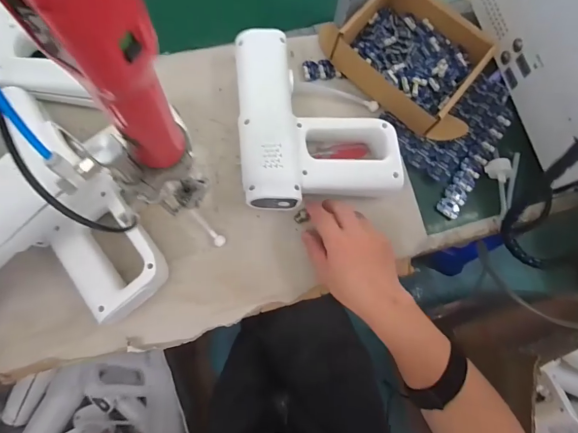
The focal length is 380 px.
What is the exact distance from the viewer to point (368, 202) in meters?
0.477

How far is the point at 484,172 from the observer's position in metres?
0.488

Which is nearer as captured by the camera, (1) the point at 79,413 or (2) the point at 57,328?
(2) the point at 57,328

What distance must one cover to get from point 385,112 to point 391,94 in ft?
0.088

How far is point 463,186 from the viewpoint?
0.486m

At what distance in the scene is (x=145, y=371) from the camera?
0.783 meters

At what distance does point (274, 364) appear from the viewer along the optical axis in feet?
1.876

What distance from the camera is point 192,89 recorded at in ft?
1.616

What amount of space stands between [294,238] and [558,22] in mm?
381

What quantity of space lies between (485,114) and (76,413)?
35.86 inches

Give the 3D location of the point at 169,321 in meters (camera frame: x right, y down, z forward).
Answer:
(-0.139, 0.122, 0.438)

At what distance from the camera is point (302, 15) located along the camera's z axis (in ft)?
2.713

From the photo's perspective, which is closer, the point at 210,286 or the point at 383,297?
the point at 383,297

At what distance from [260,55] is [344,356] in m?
0.438

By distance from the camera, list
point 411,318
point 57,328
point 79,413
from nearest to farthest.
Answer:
point 411,318, point 57,328, point 79,413

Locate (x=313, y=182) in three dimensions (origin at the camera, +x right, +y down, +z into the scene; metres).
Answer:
(0.028, -0.038, 0.433)

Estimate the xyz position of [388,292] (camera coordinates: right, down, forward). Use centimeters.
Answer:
(10.5, 8.0, 39.1)

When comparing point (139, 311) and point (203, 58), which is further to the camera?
point (203, 58)

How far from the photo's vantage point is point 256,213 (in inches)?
18.58

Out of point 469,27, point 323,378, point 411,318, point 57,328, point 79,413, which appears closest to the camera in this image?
point 411,318

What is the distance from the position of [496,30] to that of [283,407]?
603 mm

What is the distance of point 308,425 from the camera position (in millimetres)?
542

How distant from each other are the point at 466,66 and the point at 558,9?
105 mm
